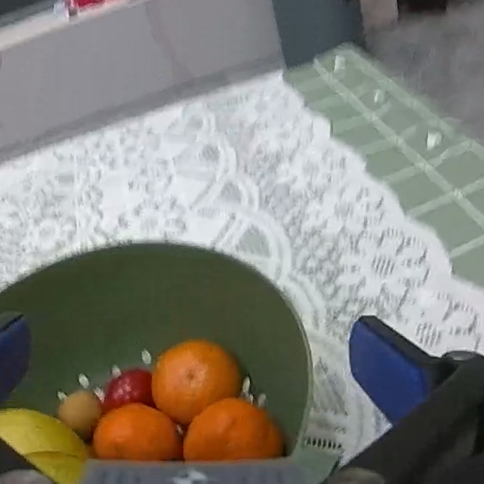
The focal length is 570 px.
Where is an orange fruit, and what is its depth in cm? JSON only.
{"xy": [198, 372], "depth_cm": 27.2}
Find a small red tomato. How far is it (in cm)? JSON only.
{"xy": [131, 386], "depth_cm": 29.1}
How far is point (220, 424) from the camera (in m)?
0.24
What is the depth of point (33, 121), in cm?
163.7
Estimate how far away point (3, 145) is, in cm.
165.4
